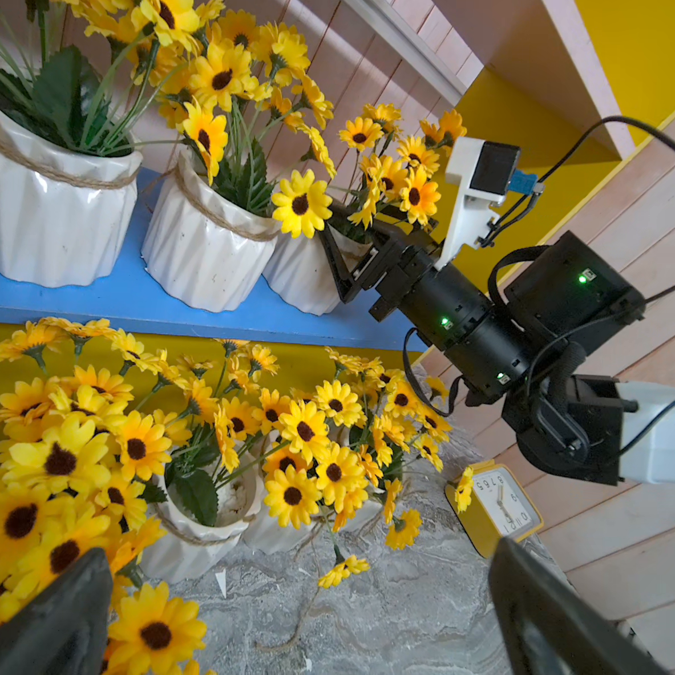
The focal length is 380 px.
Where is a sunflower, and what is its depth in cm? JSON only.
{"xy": [300, 200], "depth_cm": 23.9}
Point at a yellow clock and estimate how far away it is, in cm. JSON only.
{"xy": [501, 514], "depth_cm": 54.3}
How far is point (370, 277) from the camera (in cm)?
28.6
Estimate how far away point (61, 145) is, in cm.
20.6
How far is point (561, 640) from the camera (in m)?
0.072
